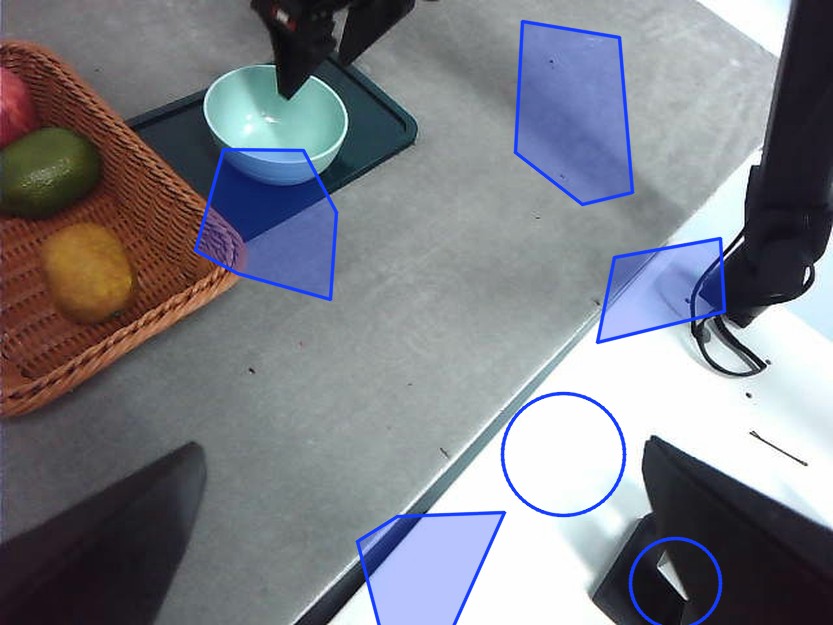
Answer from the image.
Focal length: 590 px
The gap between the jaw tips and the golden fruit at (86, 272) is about 36cm.
